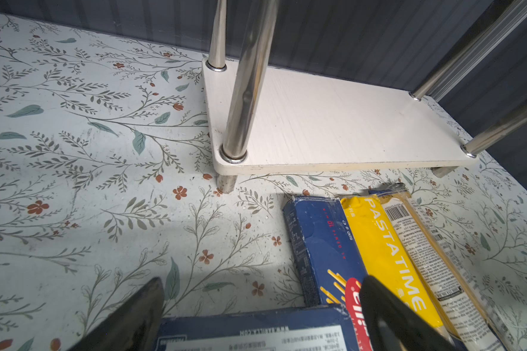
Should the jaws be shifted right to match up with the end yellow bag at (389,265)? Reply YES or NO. YES
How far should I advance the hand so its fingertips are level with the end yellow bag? 4.0 inches
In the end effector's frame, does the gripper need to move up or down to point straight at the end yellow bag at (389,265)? down
